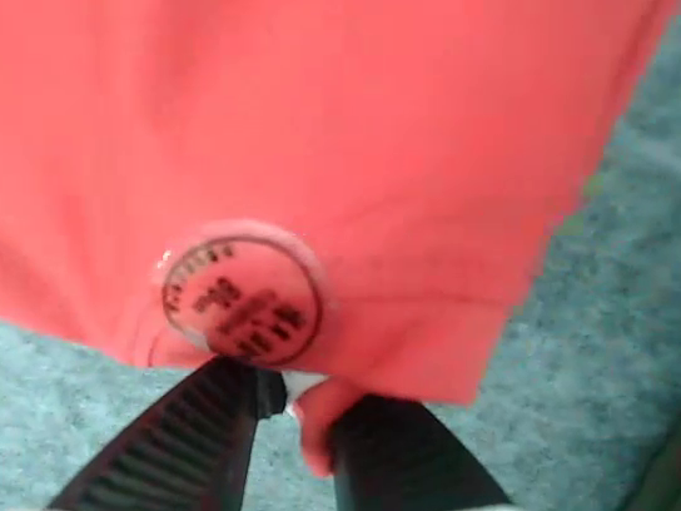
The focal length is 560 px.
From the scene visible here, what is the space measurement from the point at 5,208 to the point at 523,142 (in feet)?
0.31

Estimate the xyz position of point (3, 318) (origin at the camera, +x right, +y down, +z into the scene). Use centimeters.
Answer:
(-7.3, 1.4, 12.2)

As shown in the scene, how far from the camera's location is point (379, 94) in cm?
9.1

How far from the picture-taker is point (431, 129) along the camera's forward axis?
9.2 centimetres

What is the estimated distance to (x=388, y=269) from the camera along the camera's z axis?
0.11 metres

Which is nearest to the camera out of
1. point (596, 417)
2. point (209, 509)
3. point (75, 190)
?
point (209, 509)

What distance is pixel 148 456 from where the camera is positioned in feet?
0.29

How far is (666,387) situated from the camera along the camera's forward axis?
127mm

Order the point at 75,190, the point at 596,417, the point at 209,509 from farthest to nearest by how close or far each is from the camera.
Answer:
the point at 596,417 → the point at 75,190 → the point at 209,509

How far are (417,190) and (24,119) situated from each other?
0.07 m

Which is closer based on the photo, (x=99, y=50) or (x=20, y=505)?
(x=99, y=50)

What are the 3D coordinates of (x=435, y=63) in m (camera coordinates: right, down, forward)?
(0.014, -0.029, 0.087)

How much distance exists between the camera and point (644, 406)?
0.13 m

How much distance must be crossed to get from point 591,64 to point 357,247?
48 mm

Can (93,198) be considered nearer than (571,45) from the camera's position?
No

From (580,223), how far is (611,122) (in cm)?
2.0

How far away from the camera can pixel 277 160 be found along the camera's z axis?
0.10m

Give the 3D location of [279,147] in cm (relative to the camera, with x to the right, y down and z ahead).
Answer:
(-1.0, -1.9, 9.7)

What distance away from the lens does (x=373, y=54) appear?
8.8 cm

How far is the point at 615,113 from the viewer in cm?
9.3

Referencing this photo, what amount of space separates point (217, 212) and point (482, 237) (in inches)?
1.93

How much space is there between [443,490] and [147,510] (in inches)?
1.68

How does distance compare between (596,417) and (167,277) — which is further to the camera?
(596,417)
